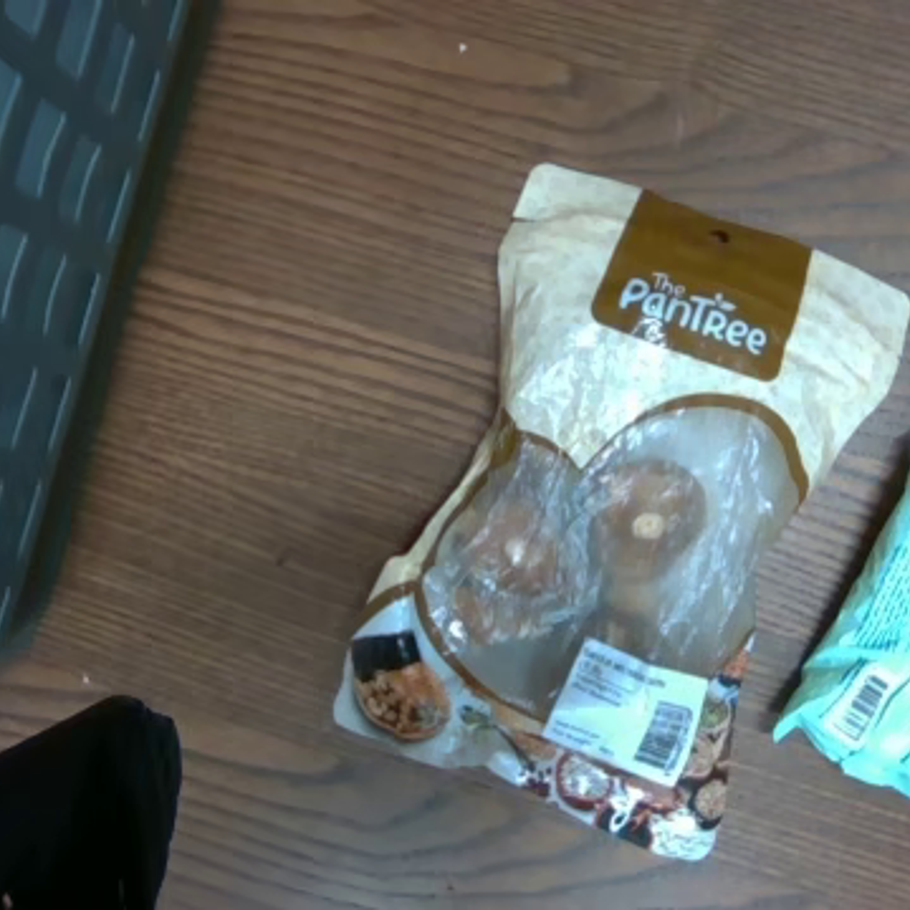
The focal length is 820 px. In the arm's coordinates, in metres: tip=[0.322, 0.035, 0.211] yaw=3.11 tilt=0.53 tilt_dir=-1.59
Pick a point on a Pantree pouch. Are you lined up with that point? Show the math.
Pantree pouch: at (620, 542)
Spot straight below the gripper: (558, 597)
Offset right in the image ≈ 0.020 m
Offset up in the image ≈ 0.019 m
Image right, in the arm's axes = (cos(yaw), sin(yaw)) = (cos(3.11), sin(3.11)) = (-1.000, 0.032)
Image up, in the arm's axes = (-sin(yaw), cos(yaw)) = (-0.032, -1.000)
Move = offset right · image right + offset up · image up = 0.020 · (-1.000, 0.032) + 0.019 · (-0.032, -1.000) = (-0.021, -0.018) m
Target = tip + move = (0.322, 0.035) + (-0.021, -0.018) = (0.301, 0.017) m
Distance to move = √((-0.021)² + (-0.018)²) = 0.028 m
Lined up (within 0.02 m)? 0.028 ≥ 0.02, so no
